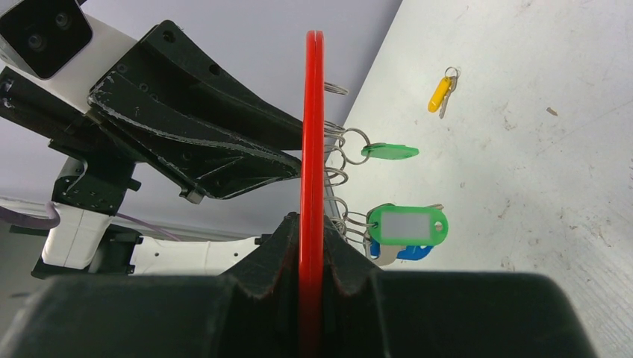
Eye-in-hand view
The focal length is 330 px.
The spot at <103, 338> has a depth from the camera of 0.03 m.
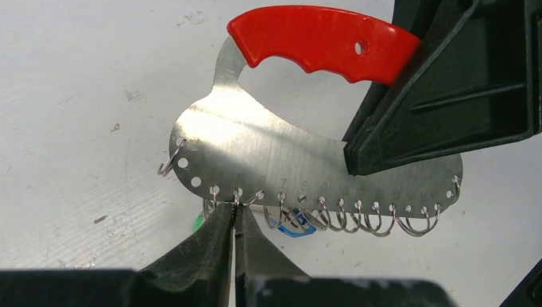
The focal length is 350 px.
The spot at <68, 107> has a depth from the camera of 0.33 m.
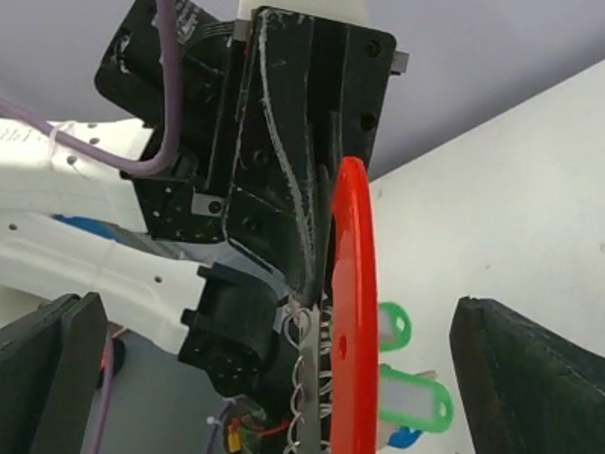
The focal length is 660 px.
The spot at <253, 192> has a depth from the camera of 0.28 m.
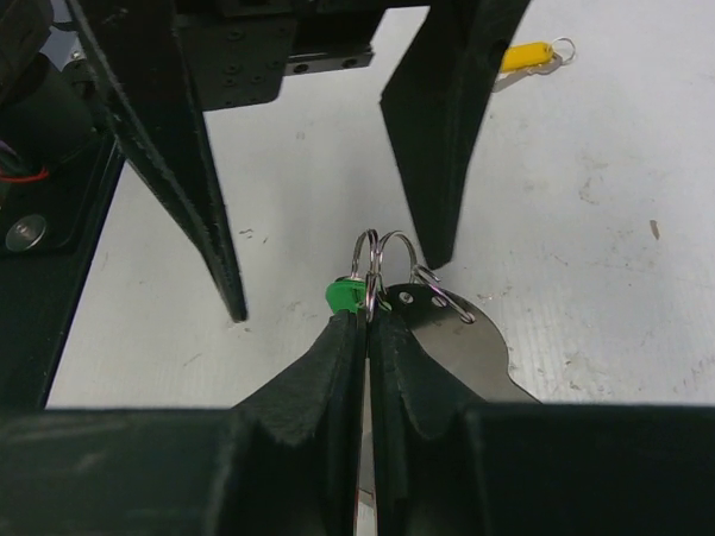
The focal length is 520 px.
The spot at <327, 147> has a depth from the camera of 0.35 m.
